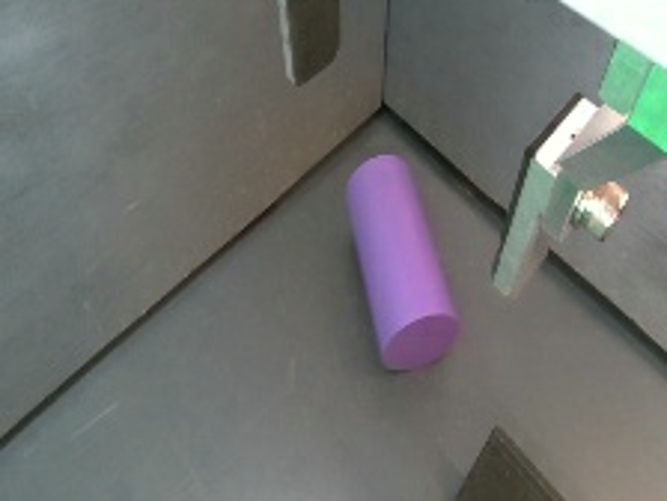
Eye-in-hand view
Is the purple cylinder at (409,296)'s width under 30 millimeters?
no
